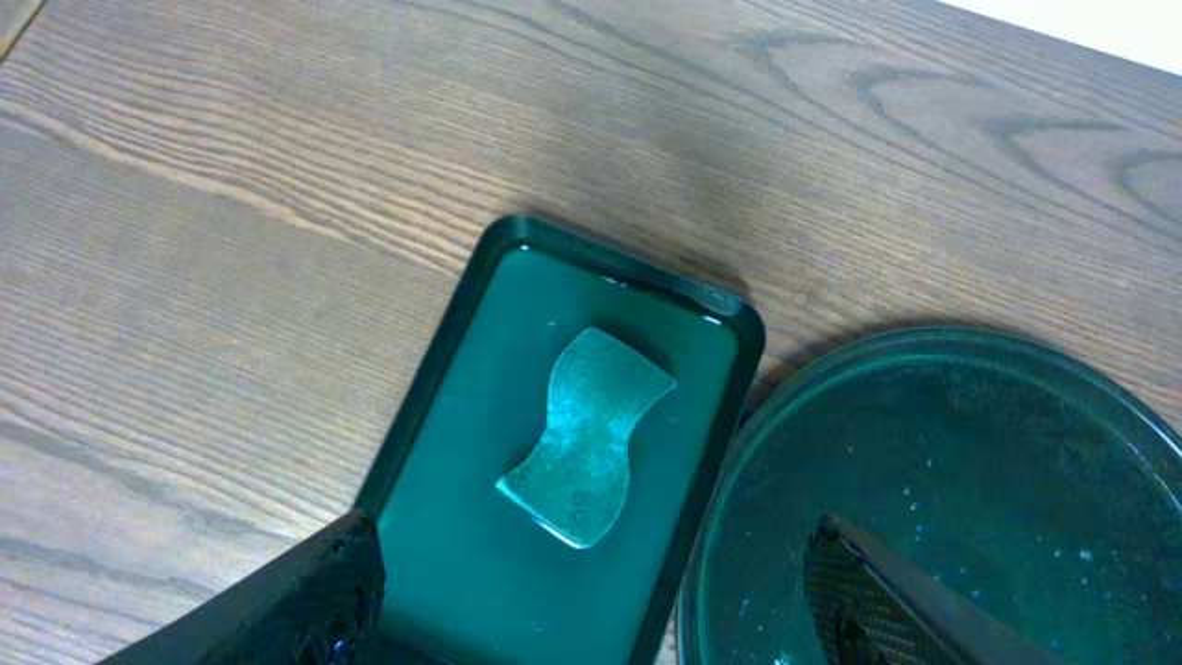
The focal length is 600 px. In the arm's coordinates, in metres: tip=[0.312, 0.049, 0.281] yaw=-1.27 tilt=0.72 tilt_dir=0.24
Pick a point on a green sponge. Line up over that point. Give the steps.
Green sponge: pixel (567, 483)
Spot straight below the gripper: (567, 508)
Gap right in the picture ≈ -0.001 m
Gap up in the picture ≈ 0.015 m
Picture right, in the arm's axes = (cos(yaw), sin(yaw)) = (cos(-1.27), sin(-1.27)) = (0.296, -0.955)
Picture up, in the arm's axes = (-sin(yaw), cos(yaw)) = (0.955, 0.296)
Move = gap right × picture right + gap up × picture up = -0.001 × (0.296, -0.955) + 0.015 × (0.955, 0.296) = (0.014, 0.005) m
New position = tip + move = (0.312, 0.049) + (0.014, 0.005) = (0.326, 0.054) m
Length of the move = √(0.014² + 0.005²) = 0.015 m
Lined up to begin with (within 0.02 m)? 0.015 < 0.02, so yes
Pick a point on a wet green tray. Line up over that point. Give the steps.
Wet green tray: pixel (503, 597)
Spot straight below the gripper: (567, 508)
Gap right in the picture ≈ -0.037 m
Gap up in the picture ≈ -0.052 m
Picture right, in the arm's axes = (cos(yaw), sin(yaw)) = (cos(-1.27), sin(-1.27)) = (0.296, -0.955)
Picture up, in the arm's axes = (-sin(yaw), cos(yaw)) = (0.955, 0.296)
Move = gap right × picture right + gap up × picture up = -0.037 × (0.296, -0.955) + (-0.052) × (0.955, 0.296) = (-0.061, 0.020) m
New position = tip + move = (0.312, 0.049) + (-0.061, 0.020) = (0.251, 0.069) m
Length of the move = √((-0.061)² + 0.020²) = 0.064 m
Lined up to begin with (within 0.02 m)? 0.064 ≥ 0.02, so no
